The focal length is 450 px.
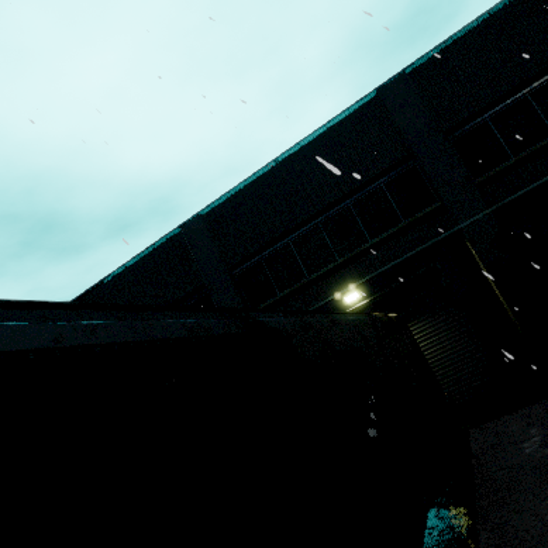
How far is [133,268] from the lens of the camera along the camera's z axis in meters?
17.4

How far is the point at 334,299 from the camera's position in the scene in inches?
563

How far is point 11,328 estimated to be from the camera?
1634 mm

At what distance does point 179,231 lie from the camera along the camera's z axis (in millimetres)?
16782

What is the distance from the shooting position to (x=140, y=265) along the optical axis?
1734 cm

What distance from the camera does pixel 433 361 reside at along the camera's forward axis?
1327 cm

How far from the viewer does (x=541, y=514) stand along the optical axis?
6009 millimetres

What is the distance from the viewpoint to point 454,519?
7177mm

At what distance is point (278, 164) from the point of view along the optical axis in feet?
50.9
